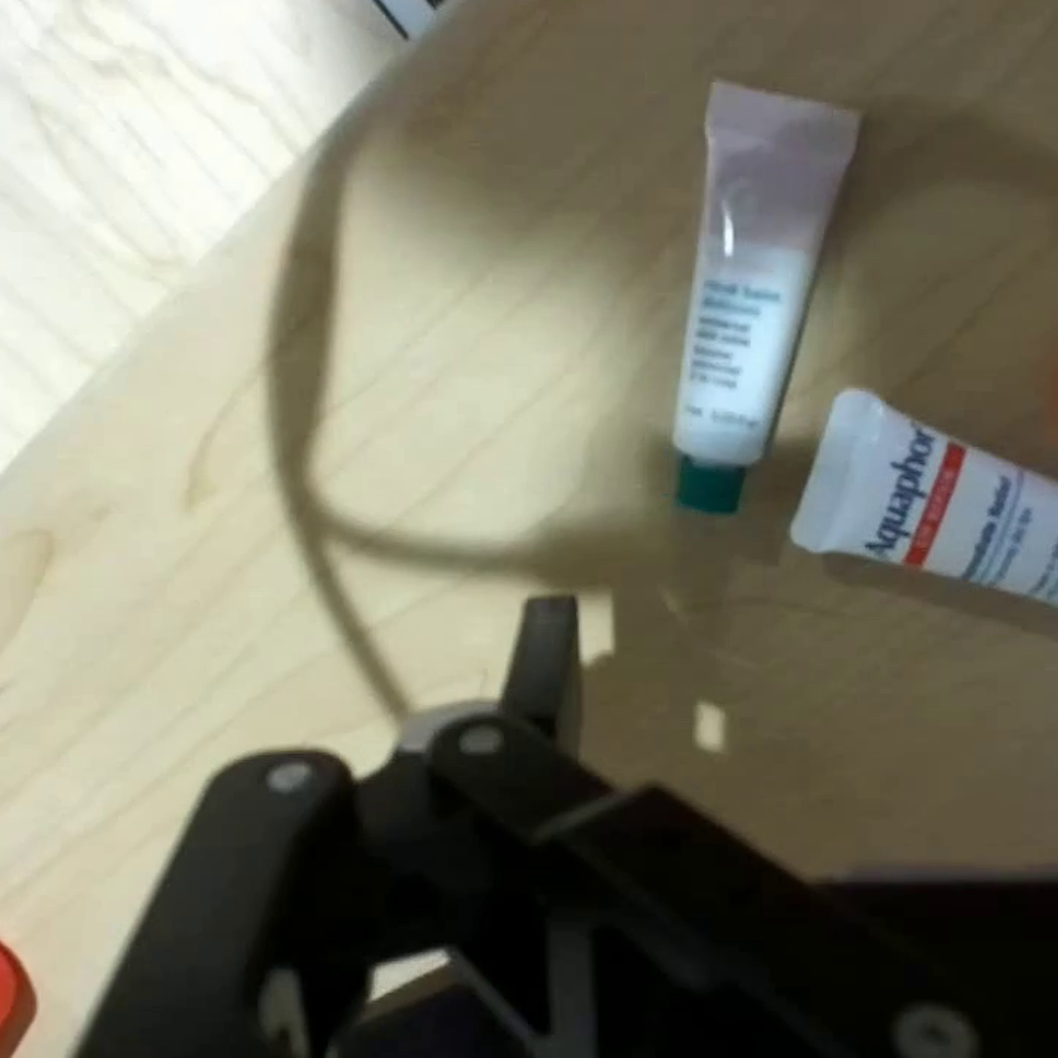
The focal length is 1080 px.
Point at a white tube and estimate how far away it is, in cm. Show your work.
Location: (757, 296)
Endpoints: (698, 511), (788, 96)
Size in pixels = √((788 - 698)² + (511 - 96)²) = 425 px
Actual size ≈ 7.1 cm
Distance = focal length · actual size / size in pixels = 1080 · 7.1 / 425 = 18.0 cm
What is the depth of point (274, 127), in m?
0.255
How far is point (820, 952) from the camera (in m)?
0.076
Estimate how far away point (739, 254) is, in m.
0.178
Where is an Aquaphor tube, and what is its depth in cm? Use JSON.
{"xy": [1007, 520], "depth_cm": 18.0}
